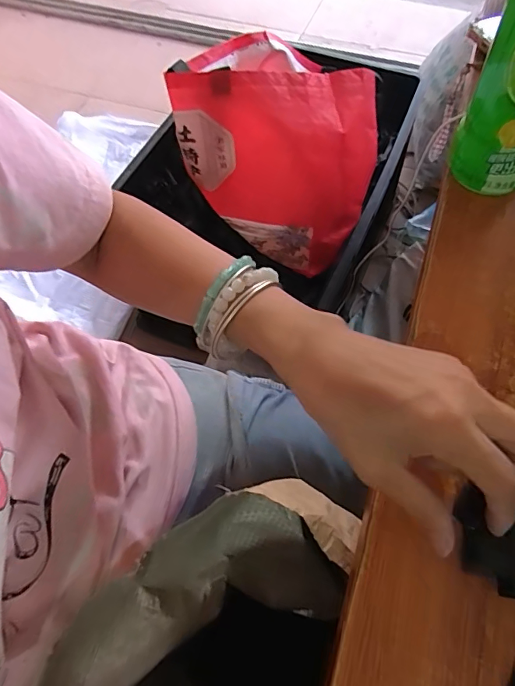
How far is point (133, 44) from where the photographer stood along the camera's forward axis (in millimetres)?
1505

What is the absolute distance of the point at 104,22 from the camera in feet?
4.993

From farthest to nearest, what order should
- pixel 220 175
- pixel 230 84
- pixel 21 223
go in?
pixel 220 175, pixel 230 84, pixel 21 223

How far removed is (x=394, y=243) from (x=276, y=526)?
801mm

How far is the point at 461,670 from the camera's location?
0.730ft

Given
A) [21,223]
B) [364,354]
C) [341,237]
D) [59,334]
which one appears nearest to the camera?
[364,354]

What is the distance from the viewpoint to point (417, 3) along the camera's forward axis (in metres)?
1.463

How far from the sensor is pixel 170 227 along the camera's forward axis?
310 mm

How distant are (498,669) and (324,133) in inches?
21.86

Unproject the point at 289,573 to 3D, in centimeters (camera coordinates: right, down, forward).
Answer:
(3.1, 19.7, 41.9)

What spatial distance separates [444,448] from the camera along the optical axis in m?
0.190

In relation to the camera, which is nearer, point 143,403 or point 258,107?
point 143,403

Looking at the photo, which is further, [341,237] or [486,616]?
[341,237]

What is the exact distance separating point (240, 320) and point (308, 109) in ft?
1.448

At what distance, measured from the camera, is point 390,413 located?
0.648ft

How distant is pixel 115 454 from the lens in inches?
13.72

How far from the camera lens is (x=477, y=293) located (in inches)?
11.96

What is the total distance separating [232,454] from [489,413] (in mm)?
240

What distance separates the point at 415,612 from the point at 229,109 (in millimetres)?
528

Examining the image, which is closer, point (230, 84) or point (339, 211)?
point (230, 84)

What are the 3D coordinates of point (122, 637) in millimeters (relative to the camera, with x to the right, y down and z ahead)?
(-89, 197, 345)

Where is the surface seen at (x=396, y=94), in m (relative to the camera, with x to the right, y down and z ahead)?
(0.272, -0.487, 0.825)

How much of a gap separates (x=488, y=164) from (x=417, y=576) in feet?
0.883
